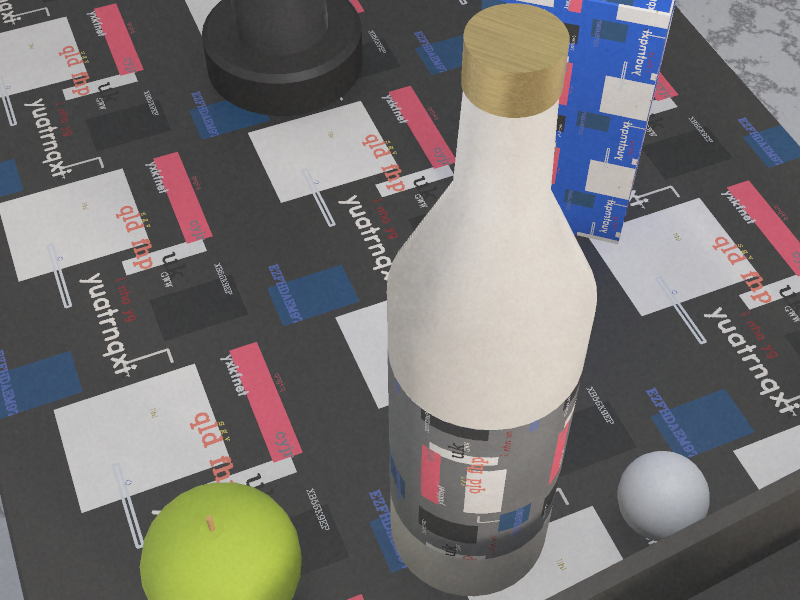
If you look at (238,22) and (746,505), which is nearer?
(746,505)

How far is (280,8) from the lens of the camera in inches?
27.34

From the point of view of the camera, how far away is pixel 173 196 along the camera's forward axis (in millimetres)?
698

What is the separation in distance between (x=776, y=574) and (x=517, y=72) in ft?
1.088

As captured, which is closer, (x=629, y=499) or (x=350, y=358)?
(x=629, y=499)

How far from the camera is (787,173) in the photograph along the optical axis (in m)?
0.709

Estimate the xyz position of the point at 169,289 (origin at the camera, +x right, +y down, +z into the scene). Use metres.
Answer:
(-0.131, -0.006, 0.654)

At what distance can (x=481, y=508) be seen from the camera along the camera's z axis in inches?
18.59

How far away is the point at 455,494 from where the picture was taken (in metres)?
0.466

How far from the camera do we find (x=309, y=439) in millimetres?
594

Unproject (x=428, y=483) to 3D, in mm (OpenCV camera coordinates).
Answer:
(12, 75, 470)

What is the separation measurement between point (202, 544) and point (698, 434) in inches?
10.35

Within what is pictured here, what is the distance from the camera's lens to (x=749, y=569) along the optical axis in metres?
0.547

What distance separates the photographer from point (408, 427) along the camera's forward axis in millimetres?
450

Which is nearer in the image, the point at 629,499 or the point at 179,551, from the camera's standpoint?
the point at 179,551

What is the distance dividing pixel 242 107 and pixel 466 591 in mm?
352

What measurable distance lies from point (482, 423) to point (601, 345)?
0.740ft
